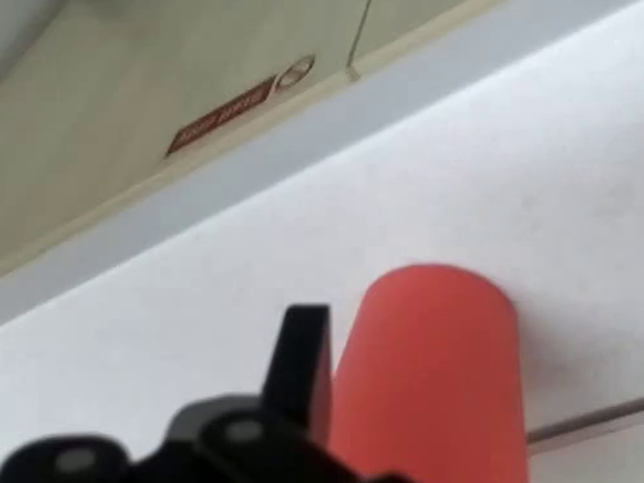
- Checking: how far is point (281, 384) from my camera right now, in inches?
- Depth: 5.1 inches.
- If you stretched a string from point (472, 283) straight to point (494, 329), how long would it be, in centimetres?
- Somewhere around 2.1 centimetres.
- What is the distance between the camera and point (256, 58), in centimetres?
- 49.5 centimetres from the camera.
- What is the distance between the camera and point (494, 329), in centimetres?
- Roughly 31.6 centimetres from the viewpoint.
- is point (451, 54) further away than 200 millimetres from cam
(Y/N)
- Y
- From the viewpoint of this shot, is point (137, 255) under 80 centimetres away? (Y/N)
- Y
